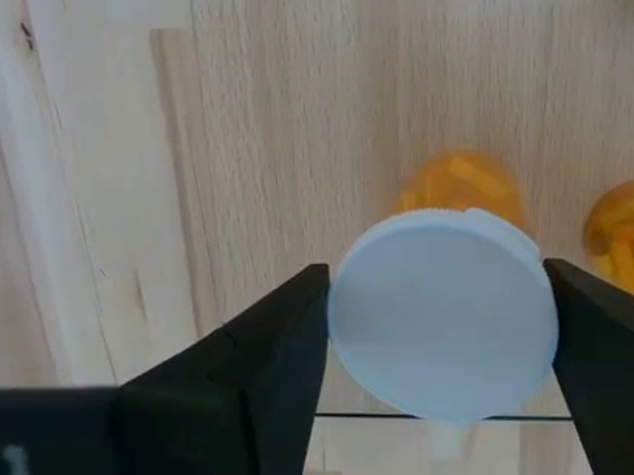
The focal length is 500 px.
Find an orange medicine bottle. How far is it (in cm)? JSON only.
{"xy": [458, 188], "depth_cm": 15.6}
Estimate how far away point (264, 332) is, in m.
0.07
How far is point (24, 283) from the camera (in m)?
0.24
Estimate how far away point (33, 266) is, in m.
0.23
